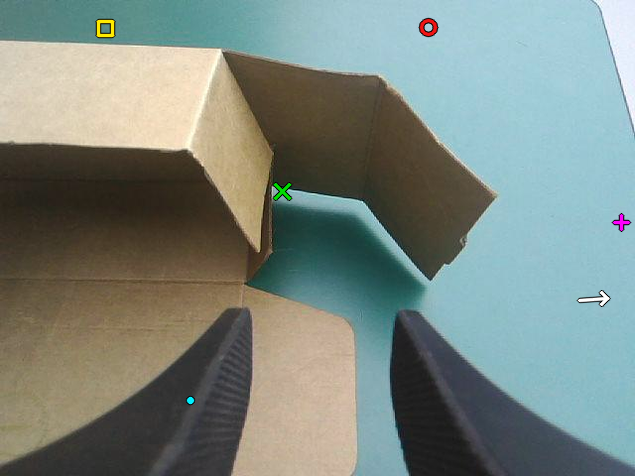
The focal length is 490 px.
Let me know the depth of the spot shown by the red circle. 0.60 m.
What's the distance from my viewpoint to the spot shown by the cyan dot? 0.08 m.
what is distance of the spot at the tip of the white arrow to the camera 0.42 m.
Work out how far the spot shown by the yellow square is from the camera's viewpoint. 0.58 m.
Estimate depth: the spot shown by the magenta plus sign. 0.46 m.
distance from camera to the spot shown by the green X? 0.48 m.
